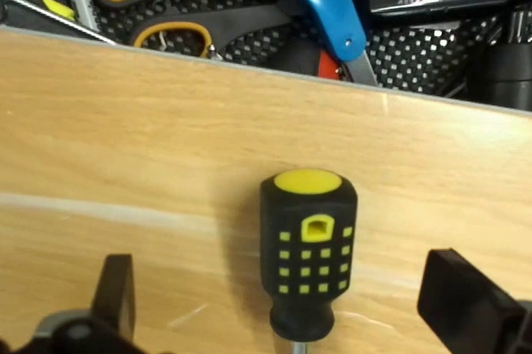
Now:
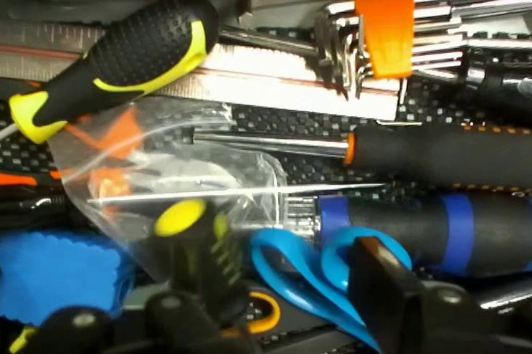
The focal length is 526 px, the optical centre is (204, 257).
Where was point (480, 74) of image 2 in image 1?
out of view
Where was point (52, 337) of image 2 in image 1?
on the gripper
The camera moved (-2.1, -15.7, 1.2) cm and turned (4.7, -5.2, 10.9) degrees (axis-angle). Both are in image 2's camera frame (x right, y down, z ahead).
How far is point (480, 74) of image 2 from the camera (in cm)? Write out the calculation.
In image 1: out of view, so can't triangulate
Estimated depth: about 26.0 cm
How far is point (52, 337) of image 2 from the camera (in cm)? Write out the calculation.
In image 1: it moves with the camera, so can't triangulate
Estimated depth: about 11.0 cm
